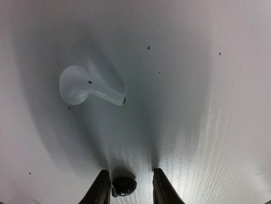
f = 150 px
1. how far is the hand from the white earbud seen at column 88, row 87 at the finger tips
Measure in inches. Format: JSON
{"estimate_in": 2.7}
